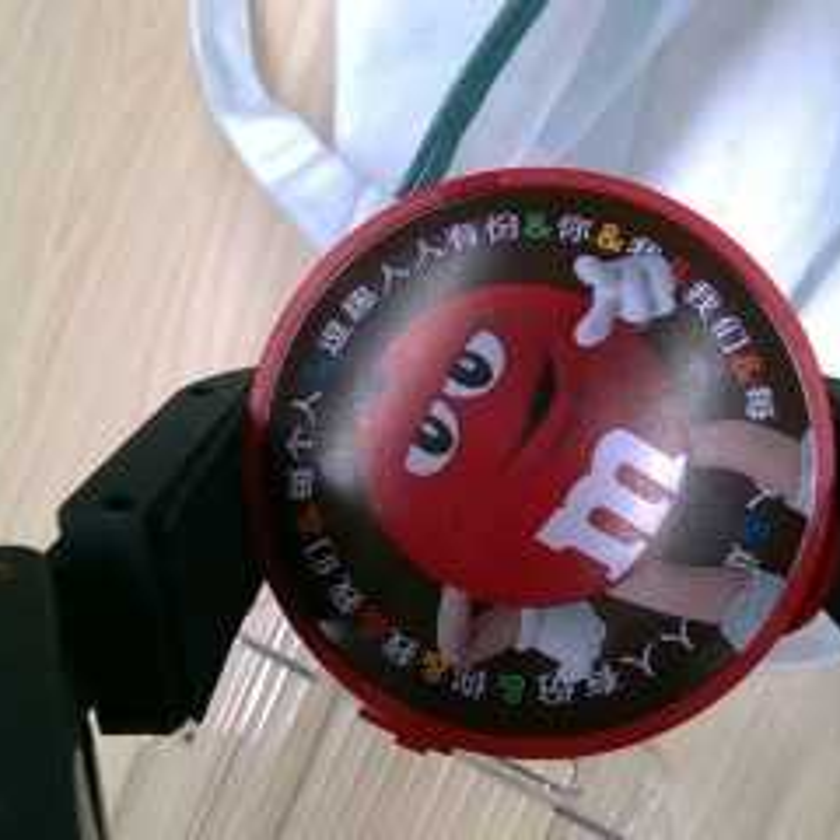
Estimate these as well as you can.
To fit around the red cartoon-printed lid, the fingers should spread 6.0 cm.
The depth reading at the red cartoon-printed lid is 7.7 cm.
